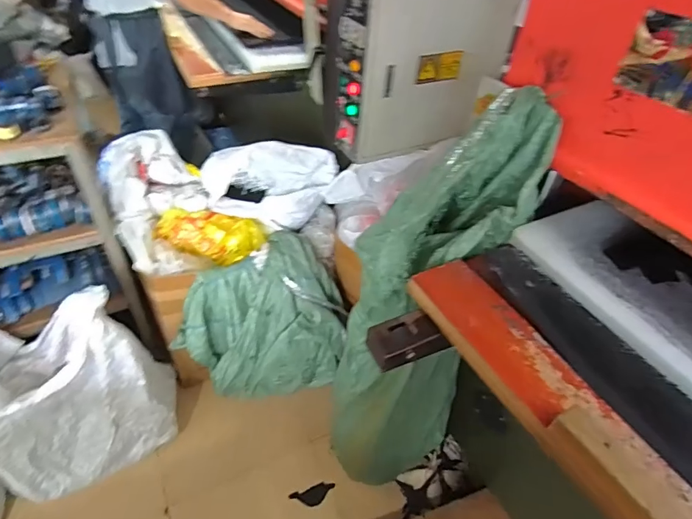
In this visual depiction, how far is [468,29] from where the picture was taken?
1.123 m

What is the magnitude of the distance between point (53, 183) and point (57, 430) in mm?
762

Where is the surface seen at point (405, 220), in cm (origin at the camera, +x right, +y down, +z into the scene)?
(10.5, -7.0, 75.0)

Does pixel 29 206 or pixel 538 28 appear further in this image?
pixel 29 206

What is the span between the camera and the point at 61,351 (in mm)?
1262

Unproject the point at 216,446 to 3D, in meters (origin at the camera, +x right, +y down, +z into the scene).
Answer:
(-0.427, 0.617, 1.397)

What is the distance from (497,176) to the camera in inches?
31.93

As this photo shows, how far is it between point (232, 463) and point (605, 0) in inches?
58.84

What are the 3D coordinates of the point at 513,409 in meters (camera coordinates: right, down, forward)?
(0.230, 0.206, 0.582)

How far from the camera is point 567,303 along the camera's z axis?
0.715 meters

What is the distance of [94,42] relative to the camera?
1.569m

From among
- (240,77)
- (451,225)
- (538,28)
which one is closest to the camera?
(538,28)

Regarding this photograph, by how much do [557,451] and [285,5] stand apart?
168.1cm

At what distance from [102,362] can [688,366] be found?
1323 mm

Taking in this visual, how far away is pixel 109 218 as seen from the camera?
123.8cm

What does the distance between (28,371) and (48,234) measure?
41.5 cm

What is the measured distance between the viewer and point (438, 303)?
0.679 m

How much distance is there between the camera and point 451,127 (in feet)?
4.339

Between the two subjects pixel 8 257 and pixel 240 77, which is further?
pixel 240 77

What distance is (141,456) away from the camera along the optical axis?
4.551ft

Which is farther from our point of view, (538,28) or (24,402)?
(24,402)

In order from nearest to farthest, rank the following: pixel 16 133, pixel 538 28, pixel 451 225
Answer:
1. pixel 538 28
2. pixel 451 225
3. pixel 16 133

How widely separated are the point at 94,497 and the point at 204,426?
365 millimetres
